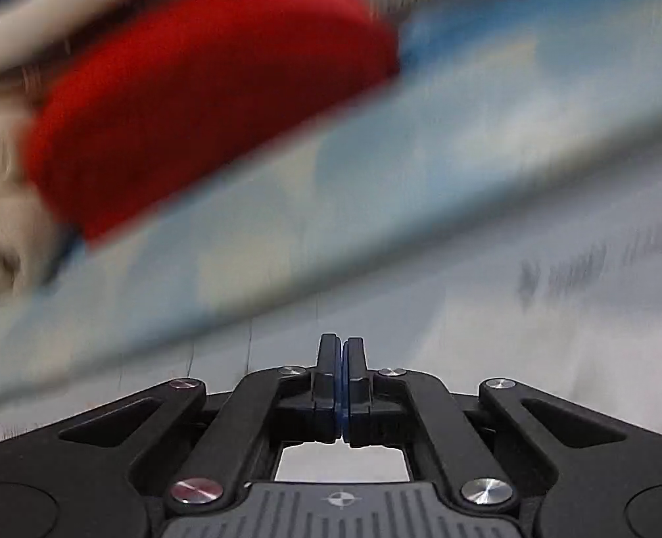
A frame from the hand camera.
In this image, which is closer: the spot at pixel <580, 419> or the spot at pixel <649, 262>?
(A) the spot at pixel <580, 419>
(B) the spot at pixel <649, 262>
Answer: (A)
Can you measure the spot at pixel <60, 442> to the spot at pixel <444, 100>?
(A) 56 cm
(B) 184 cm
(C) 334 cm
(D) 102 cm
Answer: (A)
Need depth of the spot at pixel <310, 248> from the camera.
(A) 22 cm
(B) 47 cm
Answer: (B)
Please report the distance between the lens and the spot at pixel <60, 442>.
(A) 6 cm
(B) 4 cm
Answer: (A)
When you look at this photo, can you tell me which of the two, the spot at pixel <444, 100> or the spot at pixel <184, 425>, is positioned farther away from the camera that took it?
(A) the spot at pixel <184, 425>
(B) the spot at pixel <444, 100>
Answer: (B)
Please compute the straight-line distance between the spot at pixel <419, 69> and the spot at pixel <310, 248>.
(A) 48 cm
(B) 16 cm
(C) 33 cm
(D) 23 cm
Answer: (C)
